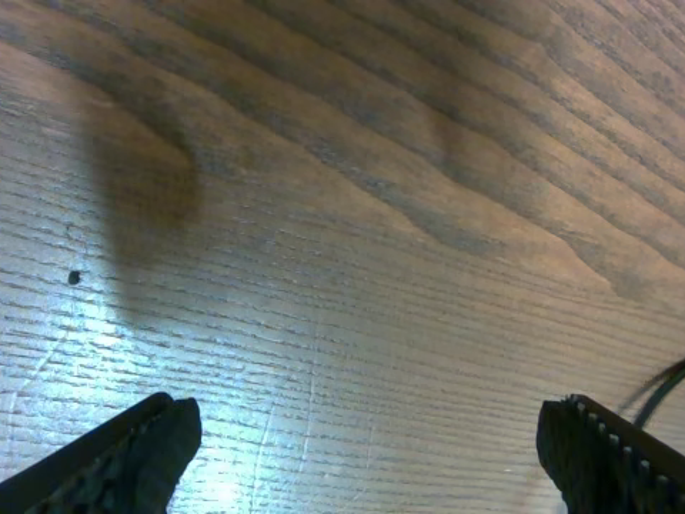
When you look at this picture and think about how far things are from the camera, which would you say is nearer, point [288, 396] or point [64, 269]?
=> Point [64, 269] is closer.
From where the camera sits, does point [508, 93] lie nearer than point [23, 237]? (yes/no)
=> no
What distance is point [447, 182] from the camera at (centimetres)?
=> About 14.8 centimetres.
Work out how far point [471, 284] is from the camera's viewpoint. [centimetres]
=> 16.1 centimetres, roughly.
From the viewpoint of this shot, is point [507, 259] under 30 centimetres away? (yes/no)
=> yes
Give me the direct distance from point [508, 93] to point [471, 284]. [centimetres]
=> Estimated: 6.5 centimetres.
